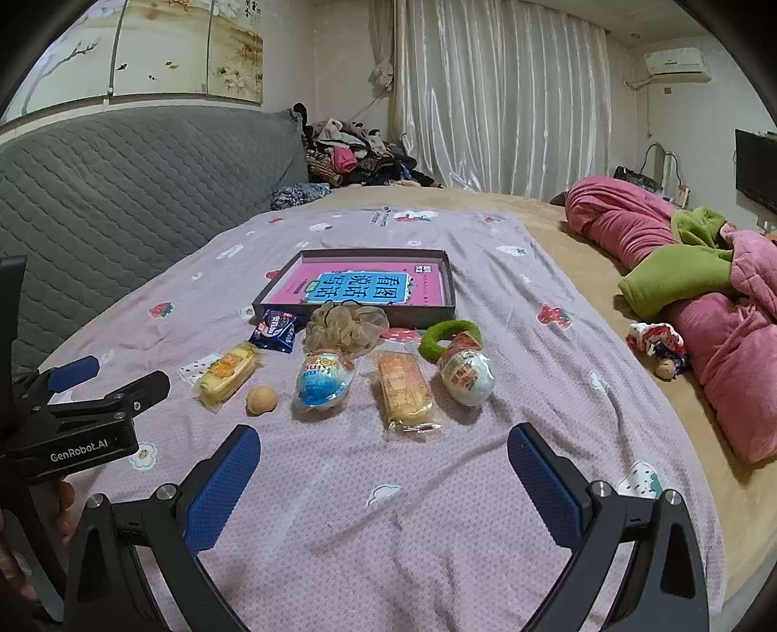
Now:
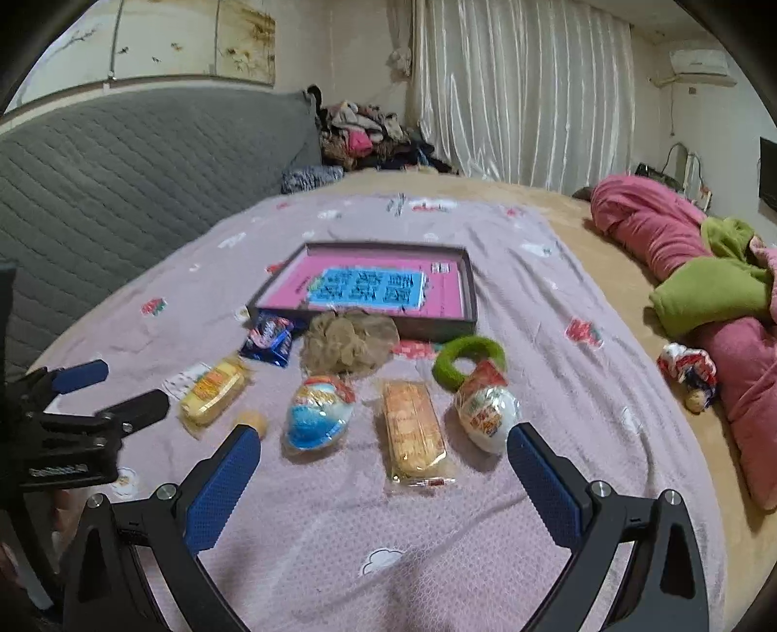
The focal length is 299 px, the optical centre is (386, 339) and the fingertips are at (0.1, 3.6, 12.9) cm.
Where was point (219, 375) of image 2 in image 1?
[233, 358]
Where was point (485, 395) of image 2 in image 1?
[462, 356]
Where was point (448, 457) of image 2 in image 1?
[435, 408]
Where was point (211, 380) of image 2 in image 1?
[227, 362]
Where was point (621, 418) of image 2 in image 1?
[588, 379]
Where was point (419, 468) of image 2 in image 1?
[411, 414]
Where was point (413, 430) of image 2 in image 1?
[404, 387]
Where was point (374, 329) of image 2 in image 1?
[367, 316]
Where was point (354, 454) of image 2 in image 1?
[355, 413]
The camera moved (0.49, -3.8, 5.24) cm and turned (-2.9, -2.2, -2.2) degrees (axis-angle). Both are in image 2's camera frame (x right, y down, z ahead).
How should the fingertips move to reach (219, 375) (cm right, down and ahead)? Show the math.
In image 1: (233, 358)
Lens distortion: too large to triangulate
Depth ≈ 27.4 cm
Right of the camera ≈ -17.3 cm
Down from the camera ≈ 3.6 cm
Offset = (right, down, depth) − fingertips = (-17.3, 3.6, 27.4) − (0.1, 3.6, 12.9) = (-17.4, 0.0, 14.5) cm
If I closed now, would that point be between the fingertips? no
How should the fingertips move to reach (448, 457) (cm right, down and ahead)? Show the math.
In image 1: (435, 408)
Lens distortion: too large to triangulate
Depth ≈ 22.2 cm
Right of the camera ≈ 5.0 cm
Down from the camera ≈ 9.4 cm
Offset = (right, down, depth) − fingertips = (5.0, 9.4, 22.2) − (0.1, 3.6, 12.9) = (4.9, 5.8, 9.3) cm
If I closed now, would that point be between the fingertips? no
